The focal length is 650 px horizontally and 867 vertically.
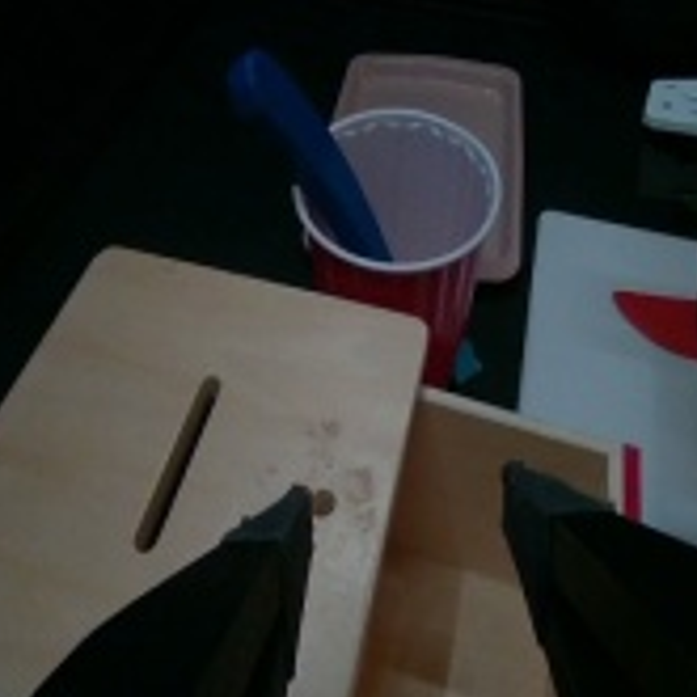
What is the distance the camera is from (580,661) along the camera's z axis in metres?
0.11

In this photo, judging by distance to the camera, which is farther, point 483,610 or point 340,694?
point 483,610

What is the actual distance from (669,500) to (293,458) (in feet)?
0.66

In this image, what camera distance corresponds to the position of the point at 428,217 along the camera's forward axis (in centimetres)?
33.2

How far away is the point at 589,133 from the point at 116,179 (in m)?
0.34

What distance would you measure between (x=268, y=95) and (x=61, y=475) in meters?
0.13

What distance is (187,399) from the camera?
225 millimetres

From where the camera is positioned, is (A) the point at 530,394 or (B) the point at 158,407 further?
(A) the point at 530,394

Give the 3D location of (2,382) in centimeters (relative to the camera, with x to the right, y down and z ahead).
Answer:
(-19.0, 1.4, 36.5)

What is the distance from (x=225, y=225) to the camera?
43.1cm

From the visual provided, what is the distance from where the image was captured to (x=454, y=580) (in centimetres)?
28.0

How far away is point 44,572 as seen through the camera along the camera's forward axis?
0.19 m

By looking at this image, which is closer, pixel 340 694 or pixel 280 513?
pixel 280 513

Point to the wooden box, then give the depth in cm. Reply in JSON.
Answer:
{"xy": [158, 487], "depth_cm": 20.8}

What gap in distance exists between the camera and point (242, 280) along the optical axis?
25.4cm

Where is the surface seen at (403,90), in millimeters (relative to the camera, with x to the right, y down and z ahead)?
(43, -149, 514)

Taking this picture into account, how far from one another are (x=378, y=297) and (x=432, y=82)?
29.2 centimetres

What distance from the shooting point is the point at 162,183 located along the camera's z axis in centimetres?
45.7
